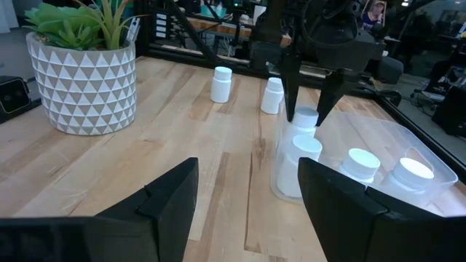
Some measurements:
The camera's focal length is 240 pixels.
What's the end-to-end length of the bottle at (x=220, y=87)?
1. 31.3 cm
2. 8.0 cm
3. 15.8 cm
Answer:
2
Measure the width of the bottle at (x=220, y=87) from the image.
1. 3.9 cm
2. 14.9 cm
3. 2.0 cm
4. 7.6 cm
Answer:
1
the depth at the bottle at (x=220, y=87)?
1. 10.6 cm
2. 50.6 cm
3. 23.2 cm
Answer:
2
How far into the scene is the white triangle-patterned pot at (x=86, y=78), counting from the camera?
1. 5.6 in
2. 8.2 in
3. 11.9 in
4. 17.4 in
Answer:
3
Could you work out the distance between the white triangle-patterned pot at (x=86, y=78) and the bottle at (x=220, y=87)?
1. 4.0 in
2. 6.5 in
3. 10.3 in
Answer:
3
